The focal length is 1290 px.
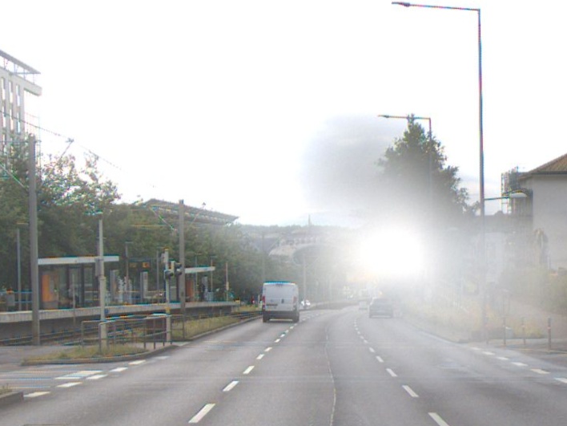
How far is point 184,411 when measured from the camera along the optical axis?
17.7m

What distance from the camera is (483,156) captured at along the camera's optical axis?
152 ft

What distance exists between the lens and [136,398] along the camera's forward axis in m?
20.1

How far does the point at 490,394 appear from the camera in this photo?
2132 cm

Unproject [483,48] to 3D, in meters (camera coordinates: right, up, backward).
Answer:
(7.16, 5.60, -46.52)

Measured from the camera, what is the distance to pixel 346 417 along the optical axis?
17005 mm

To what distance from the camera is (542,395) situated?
2130cm

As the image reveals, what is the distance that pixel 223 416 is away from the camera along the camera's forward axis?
17084mm

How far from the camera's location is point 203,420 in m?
16.5

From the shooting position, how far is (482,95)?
152ft
